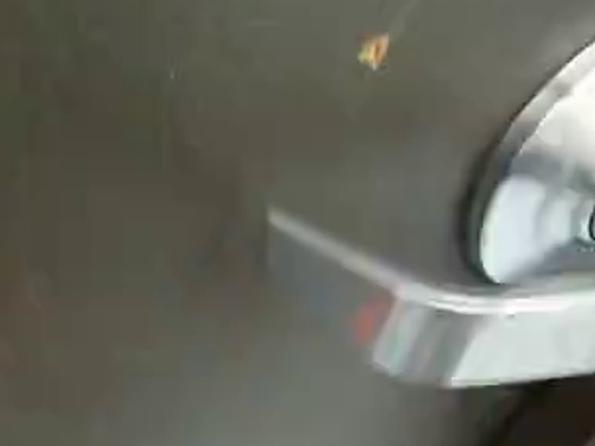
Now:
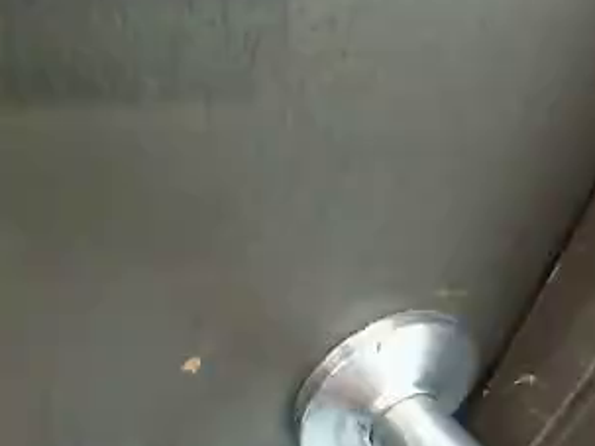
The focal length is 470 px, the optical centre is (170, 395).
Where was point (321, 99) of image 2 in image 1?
out of view
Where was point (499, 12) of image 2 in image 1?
out of view
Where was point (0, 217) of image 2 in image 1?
out of view
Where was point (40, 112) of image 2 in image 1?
out of view
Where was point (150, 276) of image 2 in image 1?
out of view
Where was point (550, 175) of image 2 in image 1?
out of view
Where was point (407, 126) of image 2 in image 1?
out of view
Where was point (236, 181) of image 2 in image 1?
out of view
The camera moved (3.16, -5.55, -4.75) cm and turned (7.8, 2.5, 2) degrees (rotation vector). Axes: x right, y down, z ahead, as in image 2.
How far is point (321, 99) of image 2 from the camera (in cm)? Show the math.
Match in image 1: out of view, so can't triangulate
Estimated depth ≈ 12.7 cm
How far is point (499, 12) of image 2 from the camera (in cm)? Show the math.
Match in image 1: out of view, so can't triangulate
Estimated depth ≈ 12.5 cm
